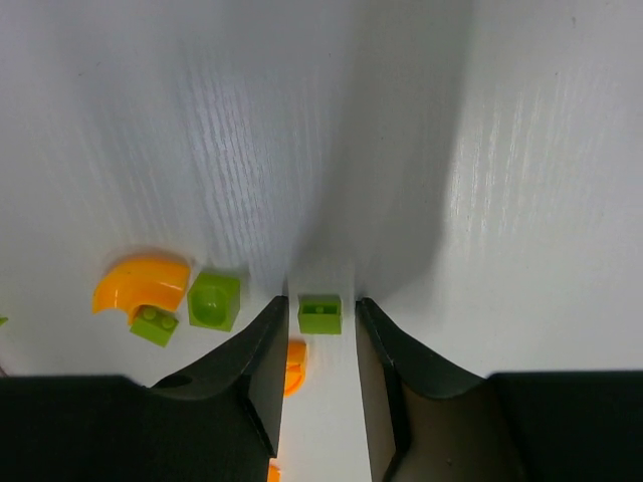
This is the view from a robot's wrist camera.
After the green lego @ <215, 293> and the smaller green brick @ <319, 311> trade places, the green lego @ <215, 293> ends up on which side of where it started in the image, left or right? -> right
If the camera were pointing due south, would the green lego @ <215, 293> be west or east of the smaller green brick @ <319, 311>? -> east
